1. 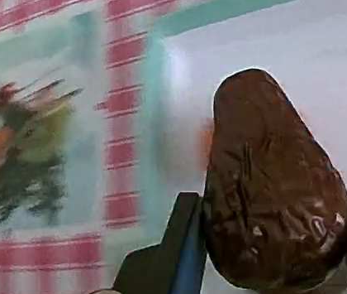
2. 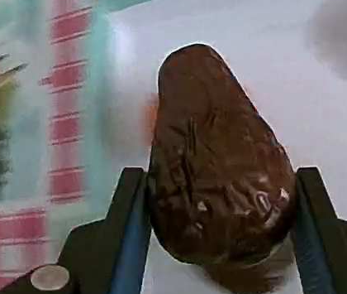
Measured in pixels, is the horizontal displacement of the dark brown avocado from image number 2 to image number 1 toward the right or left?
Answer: right
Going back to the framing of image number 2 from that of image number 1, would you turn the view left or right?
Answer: right
